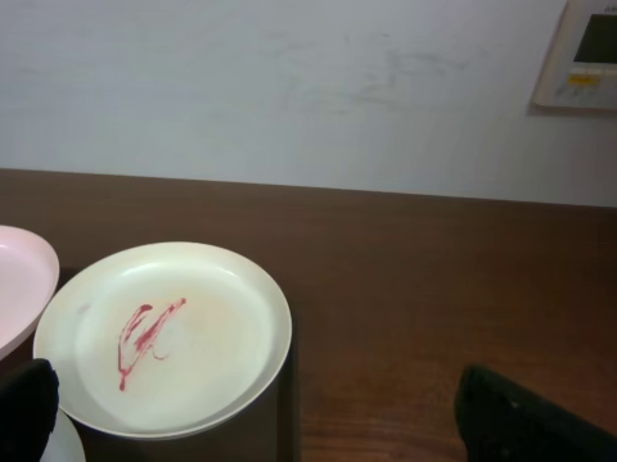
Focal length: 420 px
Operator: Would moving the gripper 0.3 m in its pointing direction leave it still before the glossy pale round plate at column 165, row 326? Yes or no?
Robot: No
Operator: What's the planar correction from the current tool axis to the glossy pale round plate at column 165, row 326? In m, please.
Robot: left by 0.072, down by 0.137
